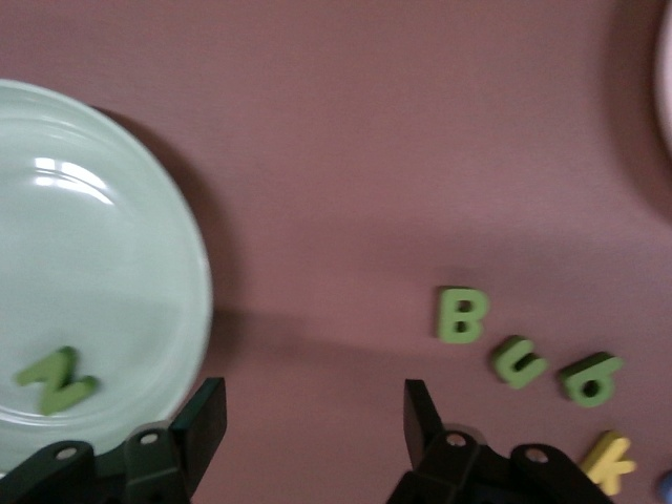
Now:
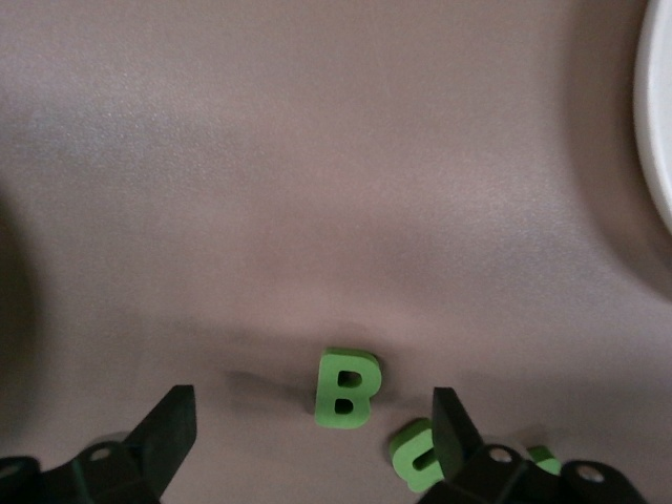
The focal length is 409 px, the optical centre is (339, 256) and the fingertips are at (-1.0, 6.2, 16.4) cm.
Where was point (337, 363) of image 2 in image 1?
[455, 295]
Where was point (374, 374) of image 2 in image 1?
[484, 301]
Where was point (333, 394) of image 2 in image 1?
[453, 318]
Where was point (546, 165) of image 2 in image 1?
[595, 143]
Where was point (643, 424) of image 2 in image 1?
out of view
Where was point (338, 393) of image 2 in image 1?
[456, 317]
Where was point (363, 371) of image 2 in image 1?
[476, 299]
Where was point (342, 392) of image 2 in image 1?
[460, 316]
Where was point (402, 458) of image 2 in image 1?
[506, 362]
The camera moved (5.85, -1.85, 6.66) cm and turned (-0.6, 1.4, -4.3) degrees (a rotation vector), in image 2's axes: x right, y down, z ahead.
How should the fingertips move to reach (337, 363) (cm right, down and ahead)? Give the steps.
In image 1: (455, 295)
Lens distortion: small
Corrected for the turn = (455, 295) rotated by (0.6, -1.4, 4.3) degrees = (441, 299)
Parallax in x = 441 - 337 = 104 px
Pixels from centre = 441 - 339 = 102 px
Depth = (focal length · move right - pixels from centre · move ahead) / parallax = (409 · 5.85 - 102 · 6.66) / 104 = (2392.65 - 679.32) / 104 = 1713.33 / 104 = 16.5 cm
Right of the camera = (x - centre x) · depth / focal length = (337 - 339) · 16.5 / 409 = -0.1 cm
Down from the camera = (y - centre y) · depth / focal length = (363 - 256) · 16.5 / 409 = 4.3 cm
From the fingertips = (right, down, depth) - fingertips = (-0.1, 4.3, 16.5) - (-1.0, 6.2, 16.4) = (0.9, -1.9, 0.1) cm
Between the fingers? no
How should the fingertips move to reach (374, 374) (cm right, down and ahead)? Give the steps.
In image 1: (484, 301)
Lens distortion: small
Corrected for the turn = (484, 301) rotated by (0.6, -1.4, 4.3) degrees = (469, 307)
Parallax in x = 469 - 374 = 95 px
Pixels from centre = 469 - 339 = 130 px
Depth = (focal length · move right - pixels from centre · move ahead) / parallax = (409 · 5.85 - 130 · 6.66) / 95 = (2392.65 - 865.8) / 95 = 1526.85 / 95 = 16.1 cm
Right of the camera = (x - centre x) · depth / focal length = (374 - 339) · 16.1 / 409 = 1.4 cm
Down from the camera = (y - centre y) · depth / focal length = (374 - 256) · 16.1 / 409 = 4.6 cm
From the fingertips = (right, down, depth) - fingertips = (1.4, 4.6, 16.1) - (-1.0, 6.2, 16.4) = (2.4, -1.6, -0.3) cm
Between the fingers? maybe
